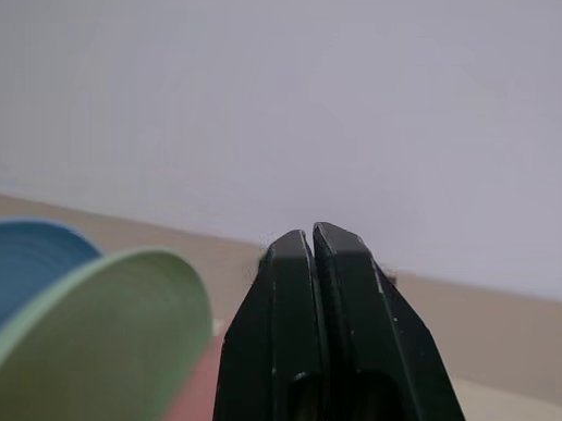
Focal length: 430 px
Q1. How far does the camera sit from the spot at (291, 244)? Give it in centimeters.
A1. From the viewpoint of this photo, the spot at (291, 244) is 8.2 cm away.

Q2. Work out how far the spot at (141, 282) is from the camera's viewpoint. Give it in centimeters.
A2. The range from the camera to the spot at (141, 282) is 20.3 cm.

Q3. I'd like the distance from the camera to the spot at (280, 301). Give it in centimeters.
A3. The camera sees the spot at (280, 301) at a depth of 6.7 cm.

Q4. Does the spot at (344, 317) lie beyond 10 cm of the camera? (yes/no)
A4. No

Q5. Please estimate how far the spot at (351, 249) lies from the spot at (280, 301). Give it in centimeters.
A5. The distance separating the spot at (351, 249) and the spot at (280, 301) is roughly 1.8 cm.

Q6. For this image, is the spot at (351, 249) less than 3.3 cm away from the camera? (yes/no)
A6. No

